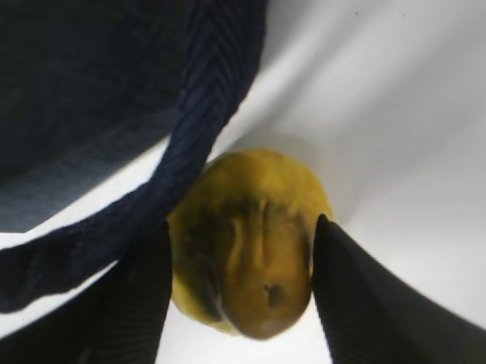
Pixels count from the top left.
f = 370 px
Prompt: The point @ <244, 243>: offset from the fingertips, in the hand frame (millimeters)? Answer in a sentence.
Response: The point @ <244, 243> is 1 millimetre right, 7 millimetres up and 9 millimetres back.

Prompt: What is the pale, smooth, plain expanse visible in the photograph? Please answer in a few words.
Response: A white surface

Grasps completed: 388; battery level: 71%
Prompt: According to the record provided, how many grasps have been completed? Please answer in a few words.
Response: 388 grasps

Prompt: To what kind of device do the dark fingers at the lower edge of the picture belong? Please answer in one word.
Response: Gripper

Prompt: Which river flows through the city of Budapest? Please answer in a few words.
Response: The Danube River

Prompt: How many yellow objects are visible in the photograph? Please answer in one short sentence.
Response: There is one yellow object visible.

